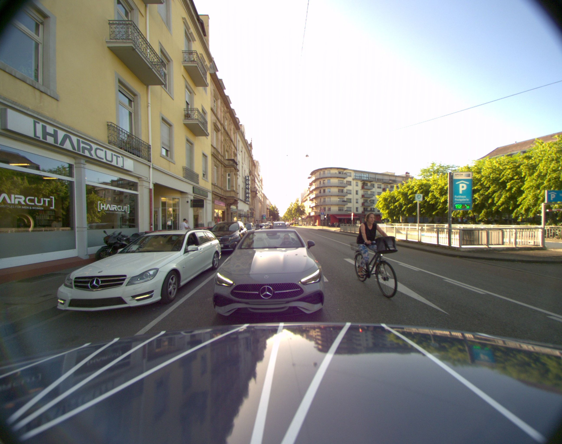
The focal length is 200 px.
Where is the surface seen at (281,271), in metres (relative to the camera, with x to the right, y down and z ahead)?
(-0.01, 0.76, 3.19)

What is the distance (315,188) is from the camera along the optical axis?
65.5m

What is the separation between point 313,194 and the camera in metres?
64.5

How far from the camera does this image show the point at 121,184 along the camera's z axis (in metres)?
10.4

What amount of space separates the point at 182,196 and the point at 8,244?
9.57 metres

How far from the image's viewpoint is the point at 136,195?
948 centimetres

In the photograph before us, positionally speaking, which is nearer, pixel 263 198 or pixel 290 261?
pixel 290 261

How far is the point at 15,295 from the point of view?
4.43 meters

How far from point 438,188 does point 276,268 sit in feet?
94.3

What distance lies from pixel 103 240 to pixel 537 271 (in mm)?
15133

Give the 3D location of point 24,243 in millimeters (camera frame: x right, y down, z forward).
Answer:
(-6989, 531, 5346)

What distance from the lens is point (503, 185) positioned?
17.5m

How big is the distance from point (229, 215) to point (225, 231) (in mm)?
14136

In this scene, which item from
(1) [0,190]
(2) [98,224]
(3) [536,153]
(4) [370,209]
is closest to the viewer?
(1) [0,190]

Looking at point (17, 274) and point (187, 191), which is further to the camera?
point (187, 191)

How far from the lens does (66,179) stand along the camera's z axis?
21.5 ft

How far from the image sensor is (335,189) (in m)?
61.1

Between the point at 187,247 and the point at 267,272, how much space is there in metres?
3.47

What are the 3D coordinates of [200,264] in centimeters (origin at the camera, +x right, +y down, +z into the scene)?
(-226, 110, 544)

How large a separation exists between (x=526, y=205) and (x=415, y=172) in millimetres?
33933

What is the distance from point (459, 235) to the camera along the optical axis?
9478mm

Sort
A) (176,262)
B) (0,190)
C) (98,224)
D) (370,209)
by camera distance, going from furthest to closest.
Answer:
(370,209), (98,224), (0,190), (176,262)

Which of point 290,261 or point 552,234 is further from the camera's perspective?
point 552,234
